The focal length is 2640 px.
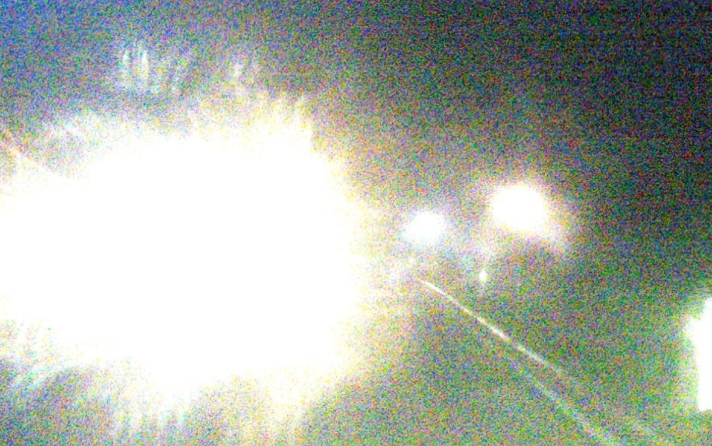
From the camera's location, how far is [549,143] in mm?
60160

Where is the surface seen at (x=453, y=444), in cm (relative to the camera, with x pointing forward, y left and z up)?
(2008, -74, -168)

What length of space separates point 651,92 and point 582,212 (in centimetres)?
312

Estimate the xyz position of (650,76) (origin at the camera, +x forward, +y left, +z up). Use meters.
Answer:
(60.09, -6.72, 3.32)

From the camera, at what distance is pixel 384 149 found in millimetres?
60445

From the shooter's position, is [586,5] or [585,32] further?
[585,32]

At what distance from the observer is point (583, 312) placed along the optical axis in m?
60.1

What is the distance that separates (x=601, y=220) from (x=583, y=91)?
2.94m

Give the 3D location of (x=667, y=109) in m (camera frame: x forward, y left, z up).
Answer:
(59.95, -7.08, 2.55)

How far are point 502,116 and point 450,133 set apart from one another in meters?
1.24

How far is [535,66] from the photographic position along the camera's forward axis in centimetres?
6018

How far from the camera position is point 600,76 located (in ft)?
197

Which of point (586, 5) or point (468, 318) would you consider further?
point (468, 318)

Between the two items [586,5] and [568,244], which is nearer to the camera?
[586,5]

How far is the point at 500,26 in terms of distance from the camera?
6009 cm

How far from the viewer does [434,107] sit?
60.3 meters

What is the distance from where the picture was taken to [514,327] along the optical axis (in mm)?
60273

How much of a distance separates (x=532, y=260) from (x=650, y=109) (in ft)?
14.2

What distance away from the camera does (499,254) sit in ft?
198

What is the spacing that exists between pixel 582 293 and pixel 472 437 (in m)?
40.0

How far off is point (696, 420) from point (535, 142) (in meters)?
39.0
